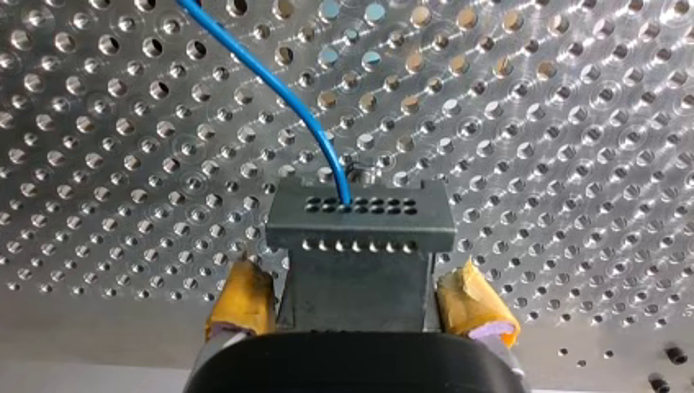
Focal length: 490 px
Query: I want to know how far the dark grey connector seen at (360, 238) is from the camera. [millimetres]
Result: 134
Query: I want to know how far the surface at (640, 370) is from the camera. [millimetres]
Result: 328
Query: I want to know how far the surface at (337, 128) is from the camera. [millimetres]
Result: 245
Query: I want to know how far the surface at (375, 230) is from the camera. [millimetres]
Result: 133
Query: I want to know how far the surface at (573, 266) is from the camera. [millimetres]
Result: 284
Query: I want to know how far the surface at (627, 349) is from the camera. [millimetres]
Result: 318
